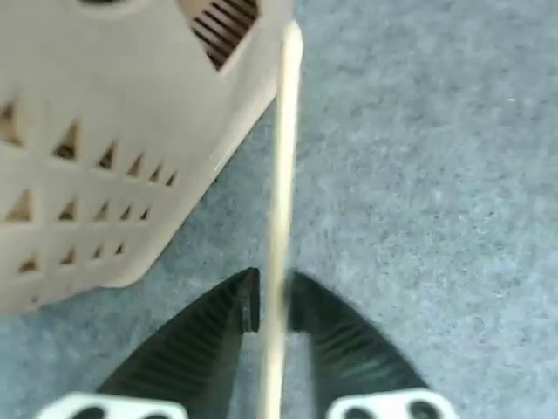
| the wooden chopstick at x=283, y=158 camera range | 13 centimeters |
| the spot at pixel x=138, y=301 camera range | 19 centimeters |
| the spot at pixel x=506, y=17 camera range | 20 centimeters |
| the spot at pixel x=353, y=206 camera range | 19 centimeters |
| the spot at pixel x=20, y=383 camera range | 19 centimeters |
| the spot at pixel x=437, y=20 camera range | 20 centimeters |
